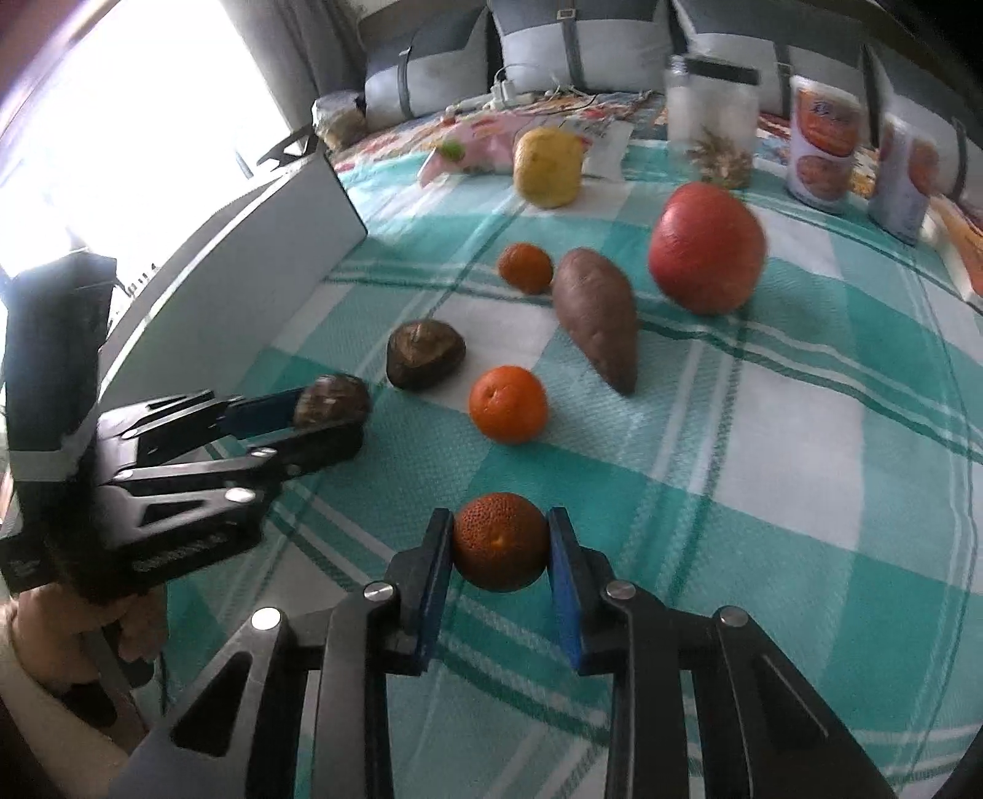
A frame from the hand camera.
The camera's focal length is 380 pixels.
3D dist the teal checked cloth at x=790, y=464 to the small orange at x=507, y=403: 123mm.
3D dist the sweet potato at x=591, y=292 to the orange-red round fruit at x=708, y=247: 58mm.
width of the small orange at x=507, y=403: 32mm.
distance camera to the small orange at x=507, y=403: 147mm.
